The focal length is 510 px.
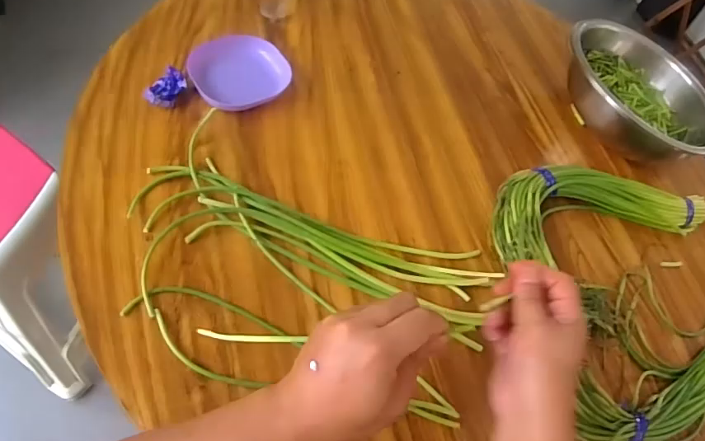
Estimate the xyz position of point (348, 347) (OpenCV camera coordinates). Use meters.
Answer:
(-0.004, 0.081, 0.321)

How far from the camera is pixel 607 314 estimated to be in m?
0.557

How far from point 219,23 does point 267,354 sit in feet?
1.651

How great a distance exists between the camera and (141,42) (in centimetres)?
65.9

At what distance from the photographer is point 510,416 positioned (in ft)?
1.103

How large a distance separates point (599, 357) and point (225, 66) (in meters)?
0.588

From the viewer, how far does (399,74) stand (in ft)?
2.416

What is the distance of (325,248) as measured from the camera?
532mm

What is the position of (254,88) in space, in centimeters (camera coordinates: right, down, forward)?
(-13.0, -16.4, 62.5)

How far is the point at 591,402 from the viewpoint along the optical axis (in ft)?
1.457

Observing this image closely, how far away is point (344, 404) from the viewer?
31.2 centimetres

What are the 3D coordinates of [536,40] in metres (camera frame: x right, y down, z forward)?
(0.347, -0.353, 0.897)

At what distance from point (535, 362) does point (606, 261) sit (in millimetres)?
347

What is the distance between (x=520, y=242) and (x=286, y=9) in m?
0.520

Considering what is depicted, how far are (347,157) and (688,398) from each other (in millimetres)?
505

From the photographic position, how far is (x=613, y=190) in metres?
0.661

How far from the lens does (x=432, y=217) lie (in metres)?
0.592
